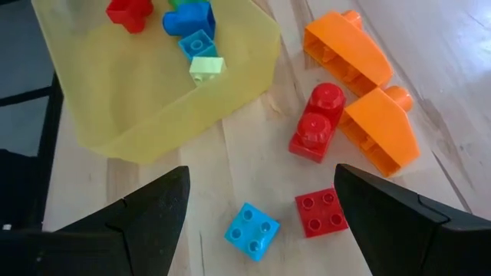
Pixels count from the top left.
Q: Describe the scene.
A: Colourful toy bricks lie on a light wood-look surface, next to a yellowish bin with more bricks inside. Two dark gripper fingers reach in from the bottom of the view.
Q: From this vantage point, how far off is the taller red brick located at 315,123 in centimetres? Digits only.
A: 19.8
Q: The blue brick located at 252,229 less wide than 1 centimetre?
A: no
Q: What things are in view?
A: Toy bricks, a bin, a tabletop, gripper fingers
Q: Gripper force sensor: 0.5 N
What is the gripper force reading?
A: The gripper force sensor reads 0.5 N.
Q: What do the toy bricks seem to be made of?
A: Plastic
